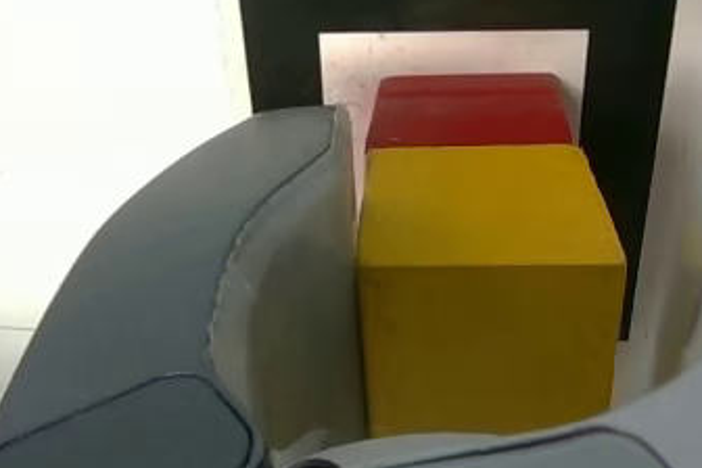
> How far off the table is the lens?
0.182 m.
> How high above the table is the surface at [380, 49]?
0.000 m.
